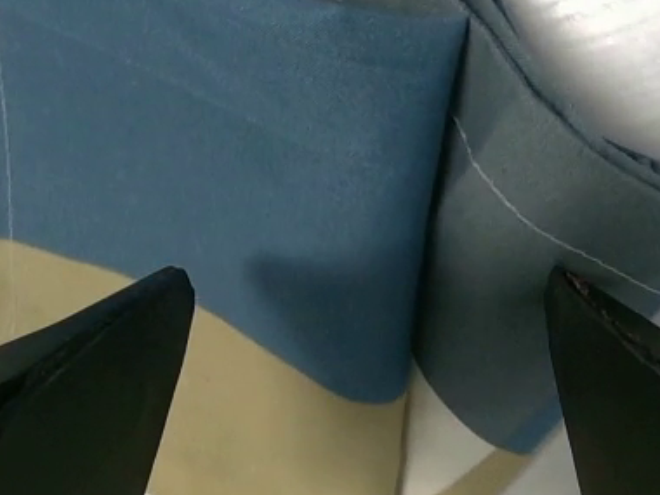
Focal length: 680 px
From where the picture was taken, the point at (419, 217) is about 6 in away.
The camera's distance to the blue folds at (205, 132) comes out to 6 in.
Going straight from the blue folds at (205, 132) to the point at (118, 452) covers 3 in.
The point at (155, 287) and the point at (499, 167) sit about 3 in from each other.
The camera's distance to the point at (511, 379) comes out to 6 in.
